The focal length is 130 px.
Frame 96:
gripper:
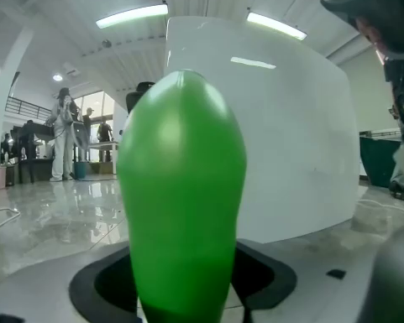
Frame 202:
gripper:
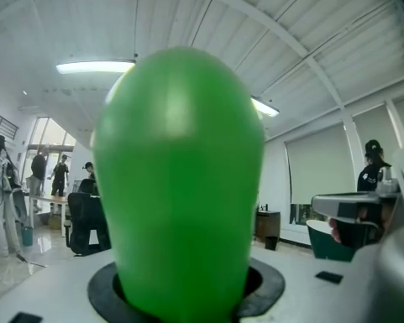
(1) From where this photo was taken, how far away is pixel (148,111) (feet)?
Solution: 0.4 feet
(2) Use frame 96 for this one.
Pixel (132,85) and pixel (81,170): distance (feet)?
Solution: 10.8 feet
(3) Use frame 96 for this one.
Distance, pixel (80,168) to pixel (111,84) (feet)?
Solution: 10.5 feet
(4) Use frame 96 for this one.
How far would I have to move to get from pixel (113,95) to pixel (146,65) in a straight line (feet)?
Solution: 6.1 feet
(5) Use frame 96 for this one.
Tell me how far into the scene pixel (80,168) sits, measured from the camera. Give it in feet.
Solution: 5.4 feet
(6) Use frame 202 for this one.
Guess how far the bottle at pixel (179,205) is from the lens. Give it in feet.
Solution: 0.3 feet
